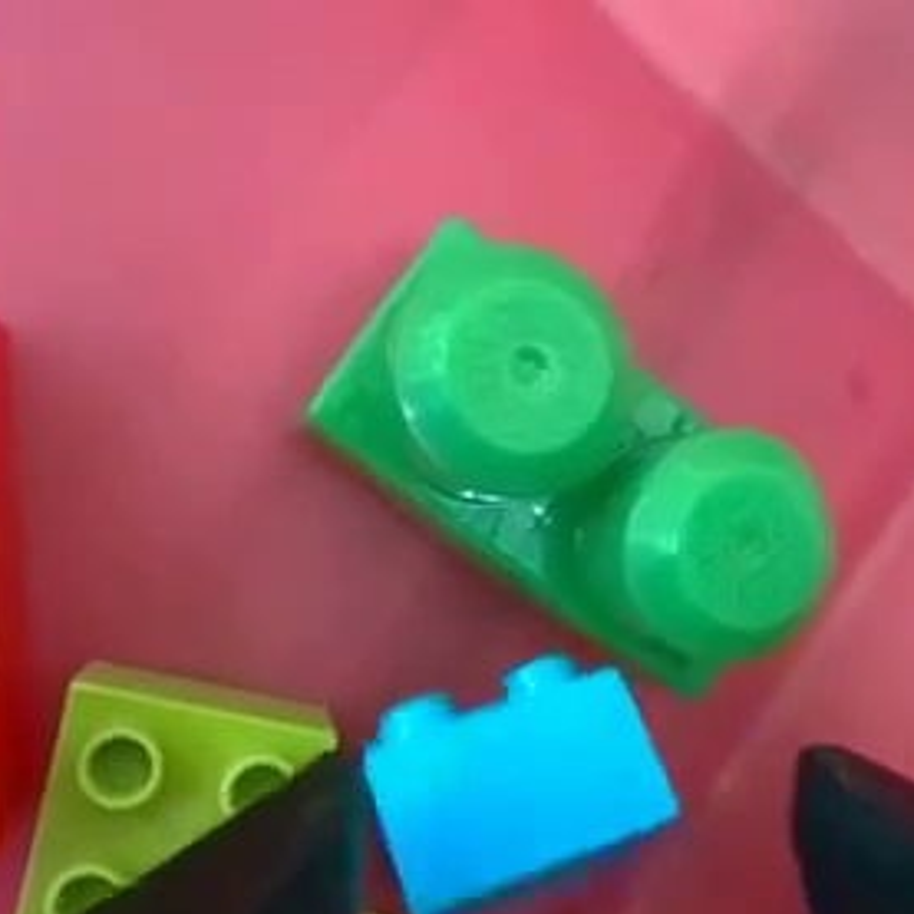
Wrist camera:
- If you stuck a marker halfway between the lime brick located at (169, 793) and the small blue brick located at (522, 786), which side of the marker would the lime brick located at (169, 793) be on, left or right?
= left
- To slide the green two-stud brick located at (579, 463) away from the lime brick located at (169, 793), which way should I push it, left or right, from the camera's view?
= right
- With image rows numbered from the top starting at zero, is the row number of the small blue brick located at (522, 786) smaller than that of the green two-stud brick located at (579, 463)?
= no
